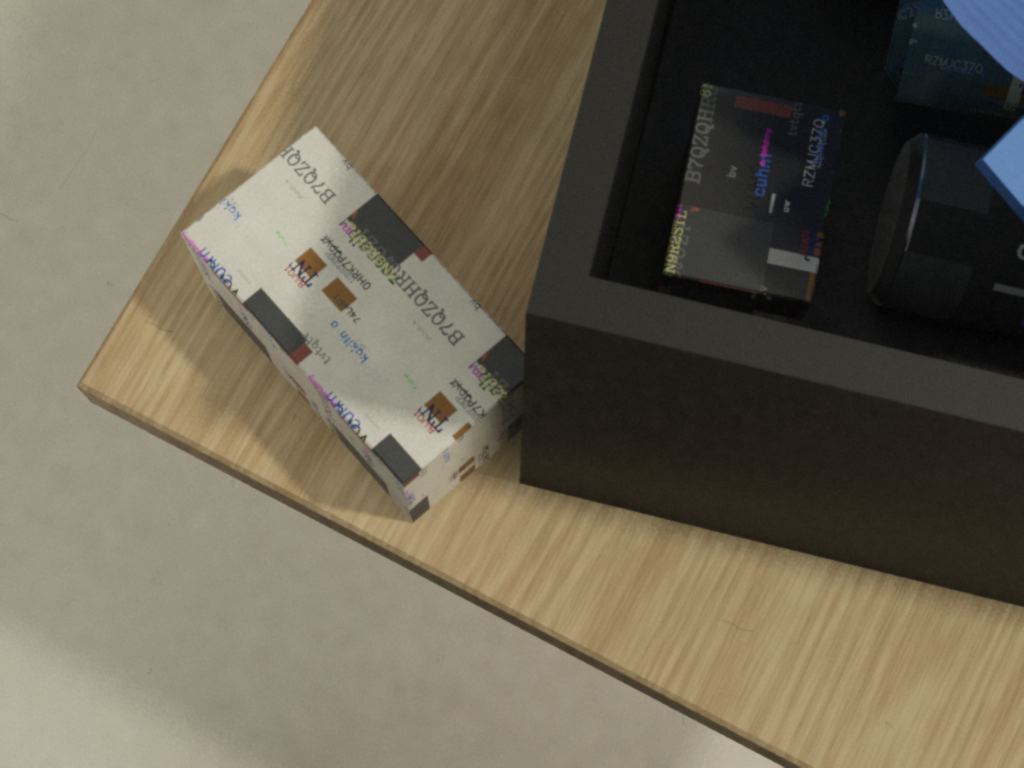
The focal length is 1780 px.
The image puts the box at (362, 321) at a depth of 24.4 inches.
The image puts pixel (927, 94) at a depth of 25.7 inches.
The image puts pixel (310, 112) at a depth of 28.2 inches.
